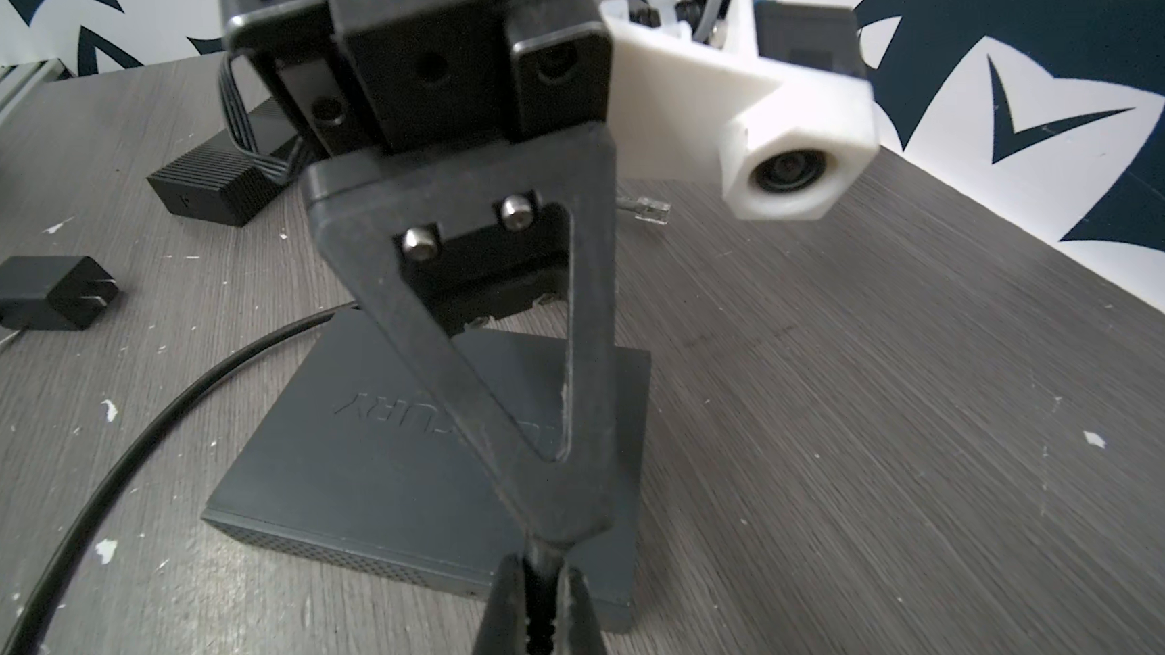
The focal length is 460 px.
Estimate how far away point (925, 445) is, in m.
0.20
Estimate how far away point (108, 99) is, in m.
0.48
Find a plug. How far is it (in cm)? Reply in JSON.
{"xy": [41, 292], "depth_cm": 25.2}
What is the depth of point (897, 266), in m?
0.28
